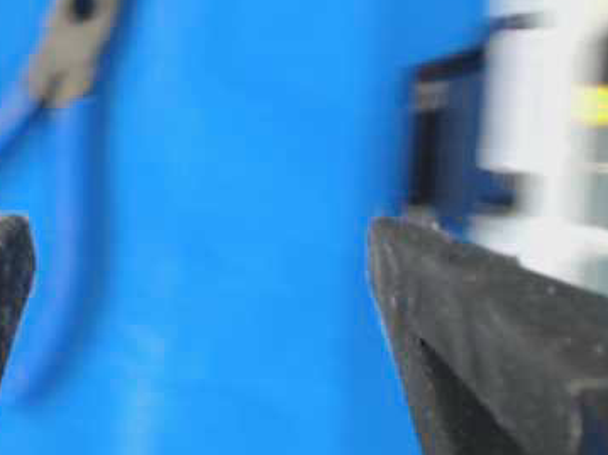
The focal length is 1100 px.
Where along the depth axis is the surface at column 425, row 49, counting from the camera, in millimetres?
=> 317 mm.
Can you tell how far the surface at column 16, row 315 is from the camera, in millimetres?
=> The camera is 143 mm from the surface at column 16, row 315.
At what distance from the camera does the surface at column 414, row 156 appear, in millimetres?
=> Depth: 310 mm.
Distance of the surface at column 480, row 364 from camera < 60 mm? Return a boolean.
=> False
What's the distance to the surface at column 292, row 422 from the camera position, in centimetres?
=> It's roughly 30.6 cm from the lens.
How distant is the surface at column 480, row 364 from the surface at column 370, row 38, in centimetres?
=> Roughly 21.4 cm.
